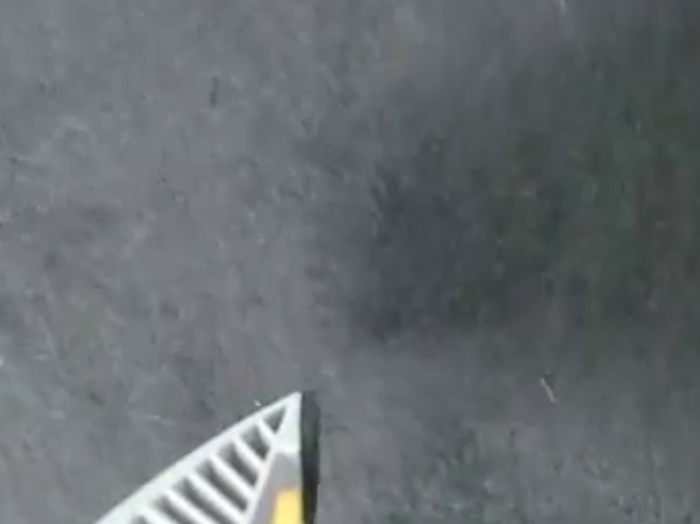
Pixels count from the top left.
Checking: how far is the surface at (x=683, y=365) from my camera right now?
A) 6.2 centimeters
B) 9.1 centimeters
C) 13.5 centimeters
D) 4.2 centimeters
C

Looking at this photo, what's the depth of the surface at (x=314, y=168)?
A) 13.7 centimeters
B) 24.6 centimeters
A

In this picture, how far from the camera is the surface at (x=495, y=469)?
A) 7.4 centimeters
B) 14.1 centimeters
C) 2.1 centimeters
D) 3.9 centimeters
B

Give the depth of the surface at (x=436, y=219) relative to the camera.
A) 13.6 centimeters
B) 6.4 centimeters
A

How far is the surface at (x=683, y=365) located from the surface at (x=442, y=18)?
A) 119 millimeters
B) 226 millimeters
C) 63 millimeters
C

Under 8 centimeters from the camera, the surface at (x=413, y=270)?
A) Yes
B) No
B

